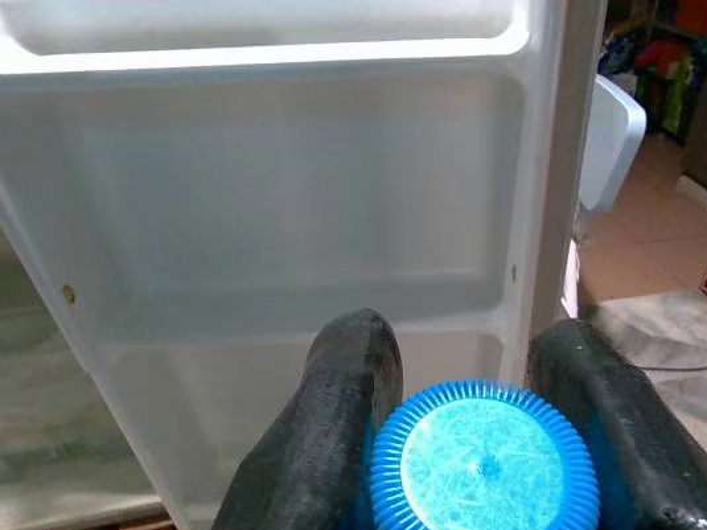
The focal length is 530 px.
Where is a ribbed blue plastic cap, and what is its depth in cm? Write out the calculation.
Position in the image: (485, 492)
Edges: (374, 506), (597, 506)
Apparent span = 597 - 374 = 223 px
True span ≈ 2.7 cm
Depth = focal length * true span / apparent span = 530 * 2.7 / 223 = 6.4 cm
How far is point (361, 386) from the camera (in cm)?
7.2
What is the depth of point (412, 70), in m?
0.318
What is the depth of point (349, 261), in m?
0.456
